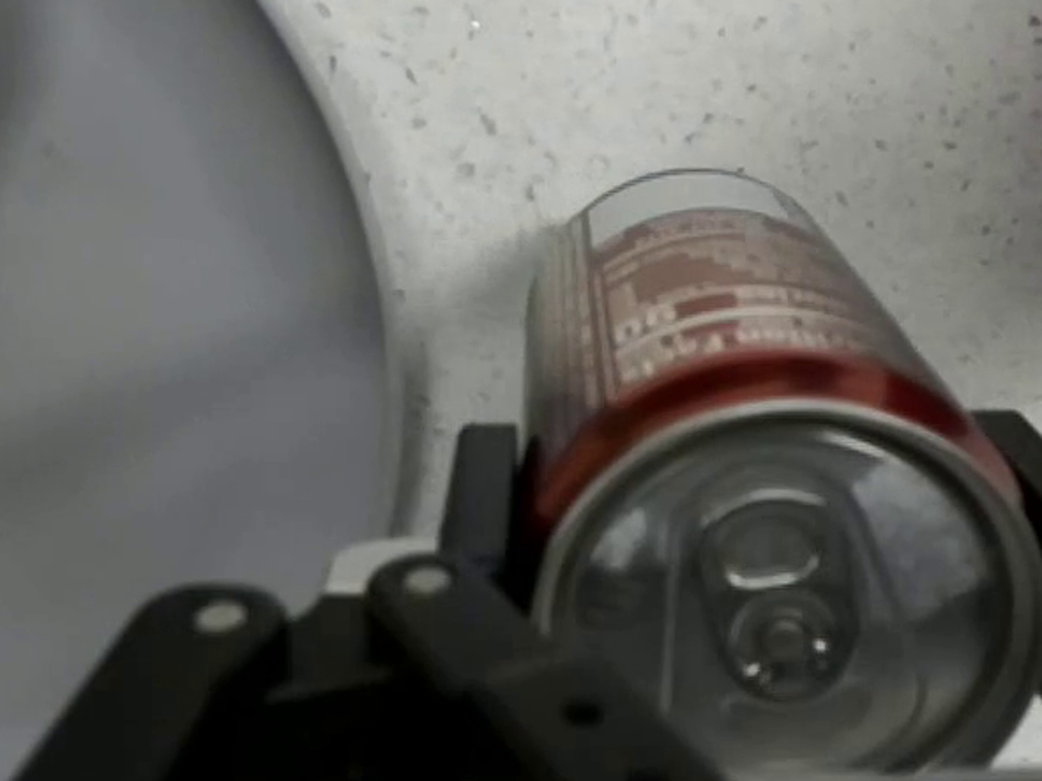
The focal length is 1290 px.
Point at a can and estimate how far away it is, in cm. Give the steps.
Location: (793, 557)
Edge pixels: (529, 482), (1003, 463)
Size in pixels = √((1003 − 529)² + (482 − 463)²) = 474 px
Physical size ≈ 5.1 cm
Distance = focal length × physical size / size in pixels = 1290 × 5.1 / 474 = 13.9 cm
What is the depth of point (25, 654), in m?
0.285
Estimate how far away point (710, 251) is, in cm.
17.1
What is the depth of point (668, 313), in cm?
15.7
